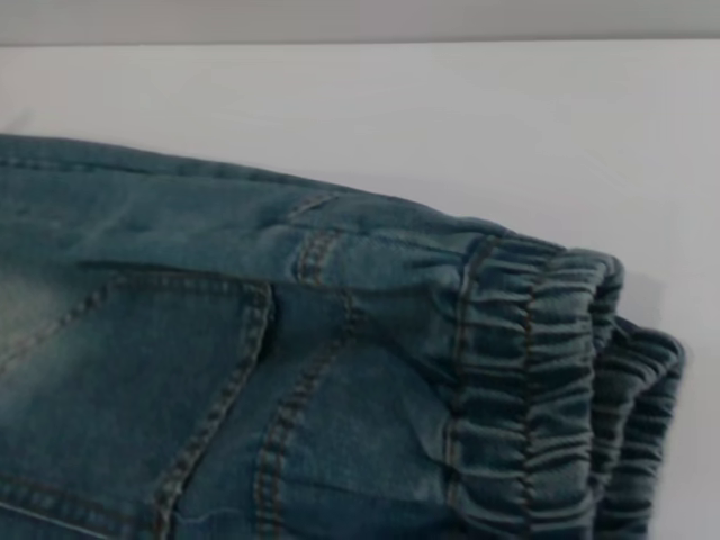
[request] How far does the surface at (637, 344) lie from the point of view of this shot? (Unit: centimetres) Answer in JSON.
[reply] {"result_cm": 23.6}
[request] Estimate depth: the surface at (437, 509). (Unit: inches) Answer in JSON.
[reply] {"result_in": 8.4}
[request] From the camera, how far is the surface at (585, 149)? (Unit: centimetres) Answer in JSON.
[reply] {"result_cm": 30.5}
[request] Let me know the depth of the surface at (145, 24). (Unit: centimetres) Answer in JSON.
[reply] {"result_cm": 44.4}
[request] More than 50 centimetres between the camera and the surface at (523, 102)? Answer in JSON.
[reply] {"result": false}
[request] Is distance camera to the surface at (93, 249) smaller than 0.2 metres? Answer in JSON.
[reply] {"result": false}
